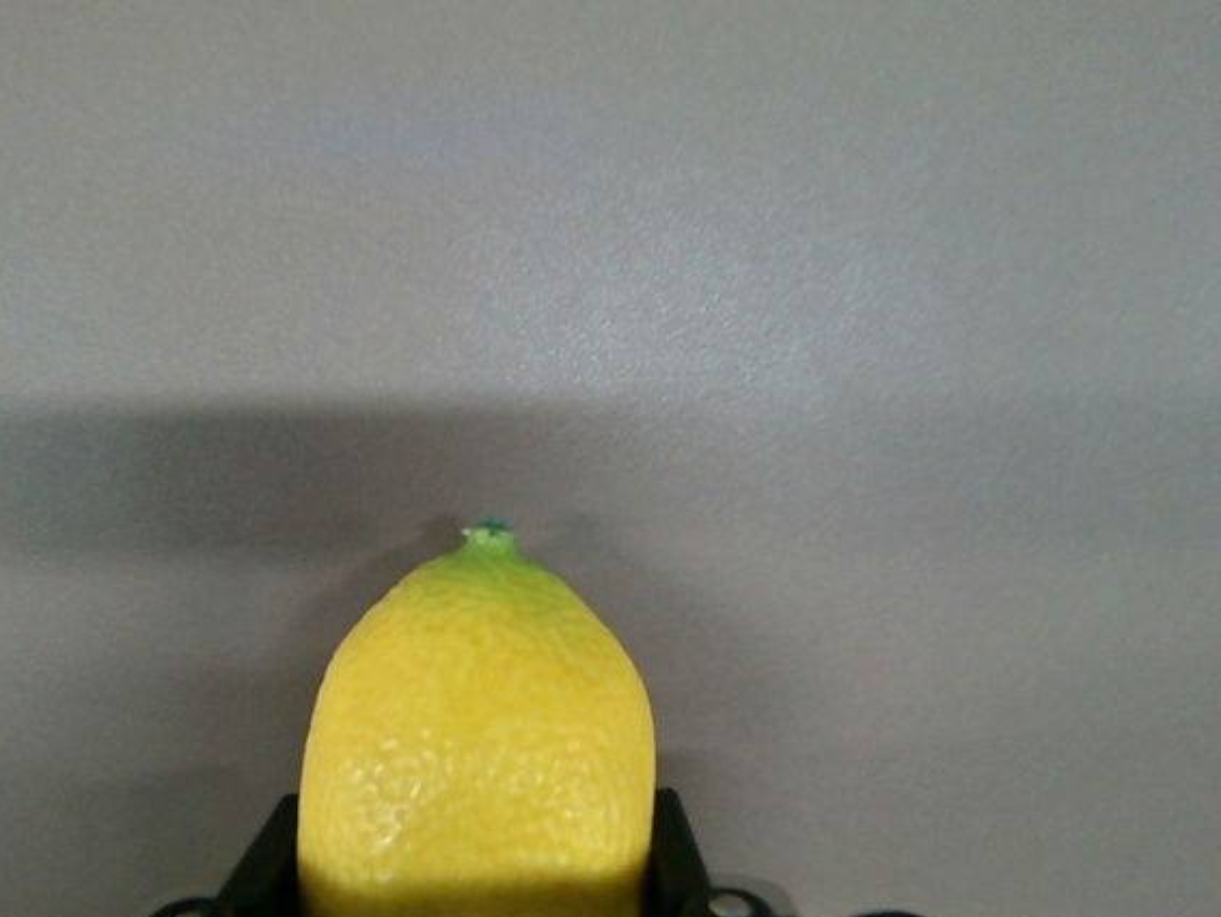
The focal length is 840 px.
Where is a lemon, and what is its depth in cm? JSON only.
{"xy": [479, 767], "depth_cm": 11.6}
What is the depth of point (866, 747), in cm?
16.7
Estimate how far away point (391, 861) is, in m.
0.115
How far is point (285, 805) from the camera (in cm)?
15.2
